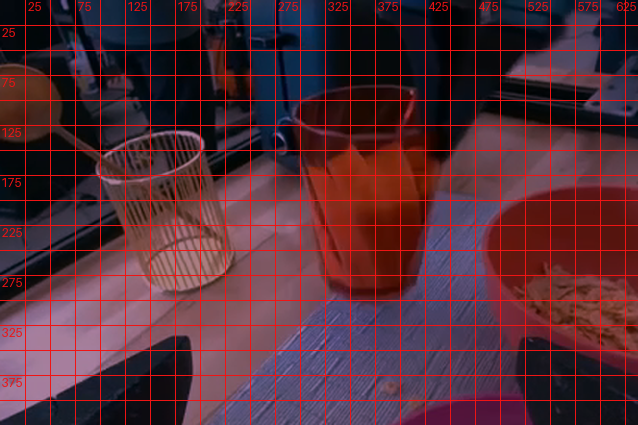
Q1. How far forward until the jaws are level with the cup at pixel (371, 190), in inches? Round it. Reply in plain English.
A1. Around 6 inches forward.

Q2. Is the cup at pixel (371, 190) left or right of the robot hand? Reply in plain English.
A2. Confirmed: right.

